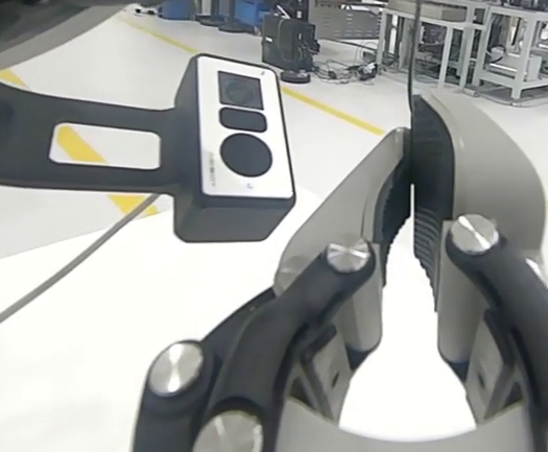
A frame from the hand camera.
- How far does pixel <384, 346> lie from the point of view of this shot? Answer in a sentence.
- I'd say 44.9 cm.
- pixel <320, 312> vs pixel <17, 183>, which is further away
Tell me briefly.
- pixel <17, 183>
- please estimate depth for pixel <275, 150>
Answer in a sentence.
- I'd estimate 17.8 cm.
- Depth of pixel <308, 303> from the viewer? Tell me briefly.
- Estimated at 8.2 cm.
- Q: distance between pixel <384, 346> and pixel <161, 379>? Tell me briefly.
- 39.9 cm
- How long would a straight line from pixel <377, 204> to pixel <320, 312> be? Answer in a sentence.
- The distance is about 2.9 cm.
